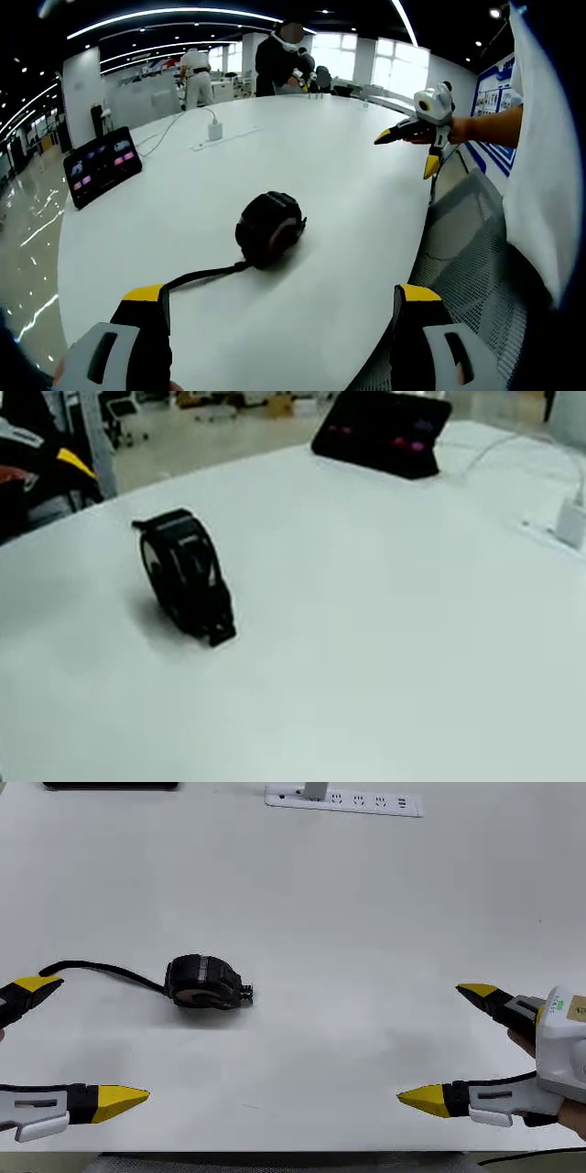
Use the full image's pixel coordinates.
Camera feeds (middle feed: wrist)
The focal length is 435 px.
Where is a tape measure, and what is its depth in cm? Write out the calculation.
Position in the image: (185, 572)
Endpoints: (164, 514), (208, 642)
Apparent size = √((208 − 164)² + (642 − 514)²) = 135 px
True size ≈ 10.9 cm
Depth = focal length × true size ÷ apparent size = 435 × 10.9 ÷ 135 = 35.1 cm
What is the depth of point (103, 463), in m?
1.104
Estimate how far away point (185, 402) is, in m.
4.440
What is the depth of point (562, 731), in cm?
22.9
